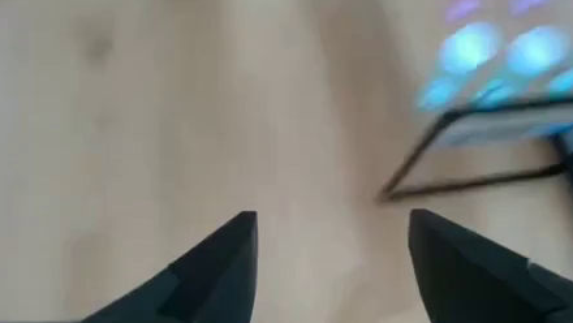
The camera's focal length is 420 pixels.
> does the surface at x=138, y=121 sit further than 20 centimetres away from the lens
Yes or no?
Yes
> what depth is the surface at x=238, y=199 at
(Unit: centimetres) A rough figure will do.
44
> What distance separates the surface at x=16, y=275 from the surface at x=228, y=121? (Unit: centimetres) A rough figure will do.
25
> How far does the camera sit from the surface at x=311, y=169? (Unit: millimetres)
452
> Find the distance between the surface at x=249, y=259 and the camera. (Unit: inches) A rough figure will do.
4
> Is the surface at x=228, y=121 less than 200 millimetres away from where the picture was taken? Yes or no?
No
